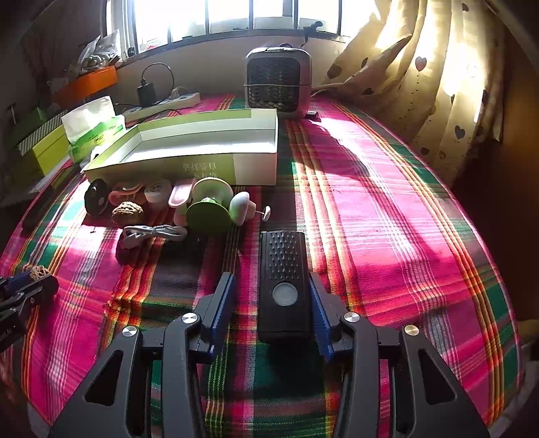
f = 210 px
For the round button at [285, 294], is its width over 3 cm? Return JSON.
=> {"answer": false}
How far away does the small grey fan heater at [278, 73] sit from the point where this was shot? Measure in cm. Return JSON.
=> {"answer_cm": 26.7}
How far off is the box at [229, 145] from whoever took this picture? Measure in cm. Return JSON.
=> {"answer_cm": 25.4}
